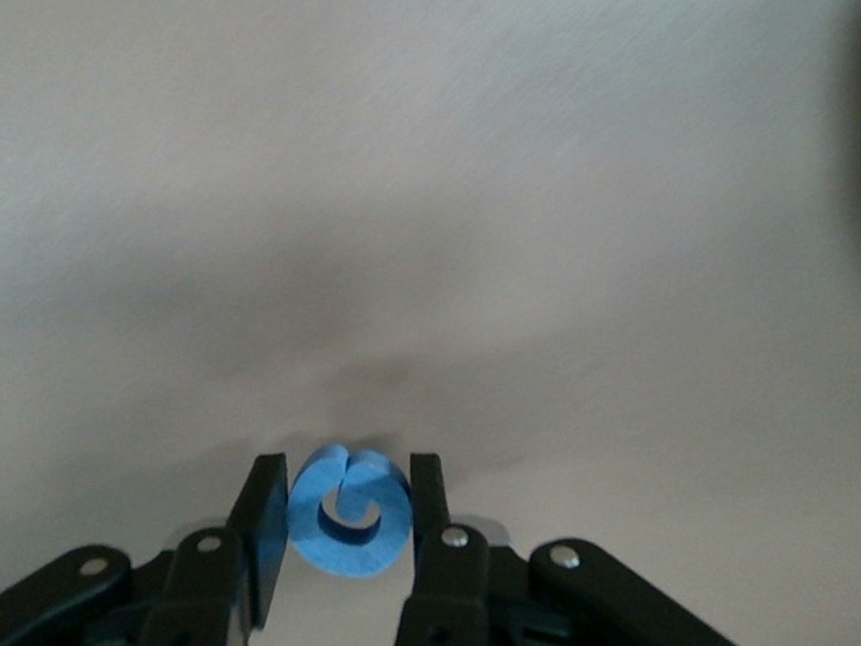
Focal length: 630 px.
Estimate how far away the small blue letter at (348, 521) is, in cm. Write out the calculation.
True size ≈ 2.9 cm
Opposite edges: (341, 574), (359, 450)
Apparent size = √((359 − 341)² + (574 − 450)²) = 125 px
Depth = focal length × true size ÷ apparent size = 630 × 2.9 ÷ 125 = 14.6 cm
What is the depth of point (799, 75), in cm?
16.6
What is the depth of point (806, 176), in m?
0.170
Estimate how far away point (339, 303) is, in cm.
17.6
